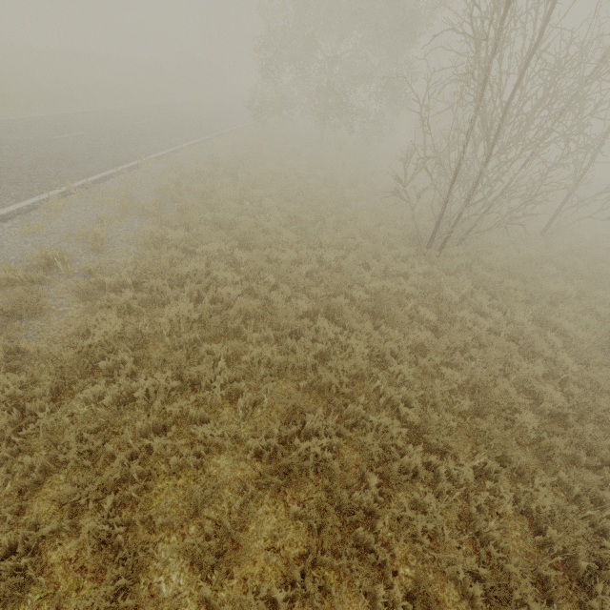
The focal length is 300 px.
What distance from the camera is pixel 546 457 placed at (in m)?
5.21

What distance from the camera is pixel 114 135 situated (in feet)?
47.6

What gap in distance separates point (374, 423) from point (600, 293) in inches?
406

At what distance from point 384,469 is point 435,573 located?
122 centimetres

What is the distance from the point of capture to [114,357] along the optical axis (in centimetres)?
500

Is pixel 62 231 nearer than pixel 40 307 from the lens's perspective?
No

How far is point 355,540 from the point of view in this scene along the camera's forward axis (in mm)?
3816

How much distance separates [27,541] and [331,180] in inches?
597

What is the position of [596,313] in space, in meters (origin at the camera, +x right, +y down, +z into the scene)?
(8.91, 0.25, 9.34)

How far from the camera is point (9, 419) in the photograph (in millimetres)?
3768

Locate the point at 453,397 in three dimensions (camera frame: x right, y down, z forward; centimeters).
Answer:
(274, 172, 564)

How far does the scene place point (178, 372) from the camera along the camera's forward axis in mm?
4953

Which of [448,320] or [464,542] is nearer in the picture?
[464,542]

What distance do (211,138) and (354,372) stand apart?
18297 mm

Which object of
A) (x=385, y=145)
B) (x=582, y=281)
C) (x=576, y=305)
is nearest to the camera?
(x=576, y=305)

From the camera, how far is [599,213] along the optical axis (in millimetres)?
20328

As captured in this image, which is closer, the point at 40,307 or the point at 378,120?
the point at 40,307

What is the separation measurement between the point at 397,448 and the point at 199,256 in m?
6.05

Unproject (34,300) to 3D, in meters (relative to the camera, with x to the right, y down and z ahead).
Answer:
(-4.84, -0.08, 5.46)

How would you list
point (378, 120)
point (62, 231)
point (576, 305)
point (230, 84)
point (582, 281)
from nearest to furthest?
point (62, 231) → point (576, 305) → point (582, 281) → point (378, 120) → point (230, 84)

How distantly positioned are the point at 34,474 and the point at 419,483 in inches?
199

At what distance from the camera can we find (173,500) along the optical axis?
3.84m
